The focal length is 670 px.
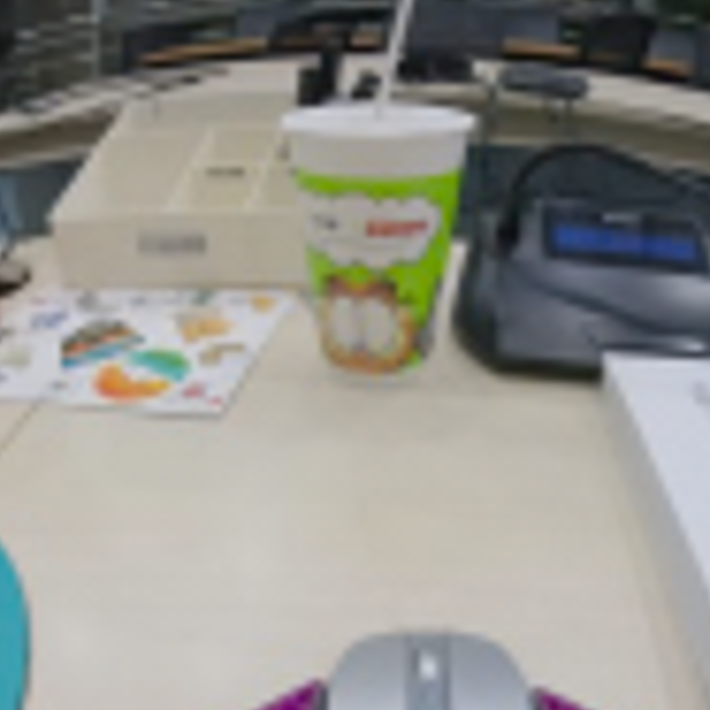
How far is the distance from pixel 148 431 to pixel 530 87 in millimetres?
1249

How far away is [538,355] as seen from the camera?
34.8cm

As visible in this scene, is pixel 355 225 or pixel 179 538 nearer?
pixel 179 538

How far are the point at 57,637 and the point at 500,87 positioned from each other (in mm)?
1353

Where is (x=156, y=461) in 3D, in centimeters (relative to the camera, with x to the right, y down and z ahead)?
(-9.4, 4.8, 30.3)

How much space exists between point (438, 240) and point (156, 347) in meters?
0.186

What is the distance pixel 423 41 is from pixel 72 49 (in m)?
3.491

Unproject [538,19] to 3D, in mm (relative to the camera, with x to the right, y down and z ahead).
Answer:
(1141, -2295, 3955)

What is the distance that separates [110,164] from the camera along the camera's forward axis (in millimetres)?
507

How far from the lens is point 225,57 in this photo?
10.100ft

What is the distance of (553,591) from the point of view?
22.9 cm

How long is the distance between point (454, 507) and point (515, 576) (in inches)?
1.74

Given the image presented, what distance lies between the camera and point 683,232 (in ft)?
1.309

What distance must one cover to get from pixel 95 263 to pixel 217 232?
4.08 inches

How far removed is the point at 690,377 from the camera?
1.034 ft

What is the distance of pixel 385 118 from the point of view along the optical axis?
0.301m

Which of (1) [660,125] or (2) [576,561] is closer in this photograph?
(2) [576,561]

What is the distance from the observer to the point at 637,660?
0.198 meters

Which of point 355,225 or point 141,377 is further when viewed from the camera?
point 141,377

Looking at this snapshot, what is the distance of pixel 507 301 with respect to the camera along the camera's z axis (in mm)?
367

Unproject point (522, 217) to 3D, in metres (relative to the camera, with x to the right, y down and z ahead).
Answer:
(0.104, -0.089, 0.408)

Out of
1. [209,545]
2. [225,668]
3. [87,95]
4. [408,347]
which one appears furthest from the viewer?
[87,95]

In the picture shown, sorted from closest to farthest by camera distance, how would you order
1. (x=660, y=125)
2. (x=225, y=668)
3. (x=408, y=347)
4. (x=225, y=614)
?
(x=225, y=668) → (x=225, y=614) → (x=408, y=347) → (x=660, y=125)
